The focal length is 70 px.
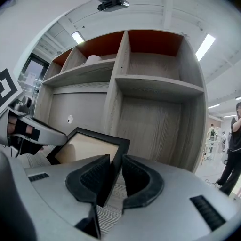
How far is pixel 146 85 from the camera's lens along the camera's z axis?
181 millimetres

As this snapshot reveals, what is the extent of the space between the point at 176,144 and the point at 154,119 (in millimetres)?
133

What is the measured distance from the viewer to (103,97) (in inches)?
12.90

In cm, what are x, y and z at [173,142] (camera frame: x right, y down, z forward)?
(21.4, 8.9, 24.2)

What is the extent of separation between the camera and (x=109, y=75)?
0.255 m

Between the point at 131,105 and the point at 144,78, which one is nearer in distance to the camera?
the point at 144,78

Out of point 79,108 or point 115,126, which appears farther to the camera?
point 79,108

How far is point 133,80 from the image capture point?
170 millimetres

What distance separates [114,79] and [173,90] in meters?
0.166

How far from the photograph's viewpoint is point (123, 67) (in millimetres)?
224

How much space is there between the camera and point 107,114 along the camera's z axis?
0.562 ft

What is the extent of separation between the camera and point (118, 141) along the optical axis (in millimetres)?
129

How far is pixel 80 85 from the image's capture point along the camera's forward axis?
35.0 cm

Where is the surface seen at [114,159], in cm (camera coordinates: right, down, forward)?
(-1.0, 6.8, 11.4)

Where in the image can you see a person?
[238, 141]

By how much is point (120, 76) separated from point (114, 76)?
1.8 centimetres

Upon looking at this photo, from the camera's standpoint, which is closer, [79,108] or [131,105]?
[131,105]

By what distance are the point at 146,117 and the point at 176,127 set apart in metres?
0.126
